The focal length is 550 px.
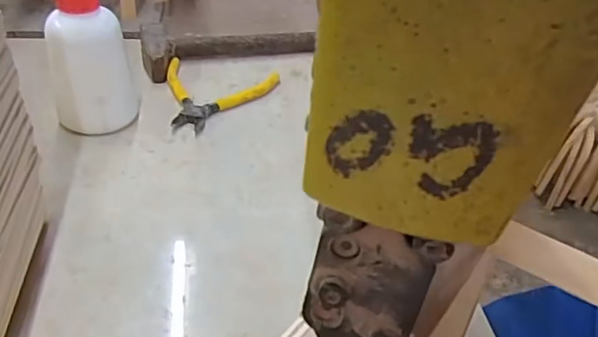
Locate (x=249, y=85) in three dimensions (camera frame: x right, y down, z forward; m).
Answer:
(-0.048, -0.081, 0.534)

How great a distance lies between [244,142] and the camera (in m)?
0.46

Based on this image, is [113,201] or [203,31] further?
[203,31]

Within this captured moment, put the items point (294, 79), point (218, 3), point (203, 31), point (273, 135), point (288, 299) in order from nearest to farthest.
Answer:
point (288, 299) → point (273, 135) → point (294, 79) → point (203, 31) → point (218, 3)

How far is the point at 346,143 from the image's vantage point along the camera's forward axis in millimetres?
97

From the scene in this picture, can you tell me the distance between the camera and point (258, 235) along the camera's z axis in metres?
0.37

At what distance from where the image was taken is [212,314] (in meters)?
0.31

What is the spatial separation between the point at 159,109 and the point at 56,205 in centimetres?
14.4

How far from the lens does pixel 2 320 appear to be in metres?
0.27

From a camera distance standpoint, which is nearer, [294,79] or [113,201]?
[113,201]

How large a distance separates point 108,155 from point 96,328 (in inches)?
6.55

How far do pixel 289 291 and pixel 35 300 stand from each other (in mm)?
147

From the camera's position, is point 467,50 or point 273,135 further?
point 273,135

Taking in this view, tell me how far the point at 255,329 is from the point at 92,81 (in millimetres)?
243

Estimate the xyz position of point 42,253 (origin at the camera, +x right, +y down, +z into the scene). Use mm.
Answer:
(-162, 54, 346)

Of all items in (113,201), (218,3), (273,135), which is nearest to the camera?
(113,201)

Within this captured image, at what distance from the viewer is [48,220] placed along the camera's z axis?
36.9 cm

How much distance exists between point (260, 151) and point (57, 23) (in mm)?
180

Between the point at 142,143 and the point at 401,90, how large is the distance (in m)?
0.38

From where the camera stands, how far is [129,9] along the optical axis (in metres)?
0.64

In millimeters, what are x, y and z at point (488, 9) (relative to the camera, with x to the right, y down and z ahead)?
(27, -23, 78)

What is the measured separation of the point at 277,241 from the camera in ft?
1.20

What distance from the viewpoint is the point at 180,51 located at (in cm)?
55.1
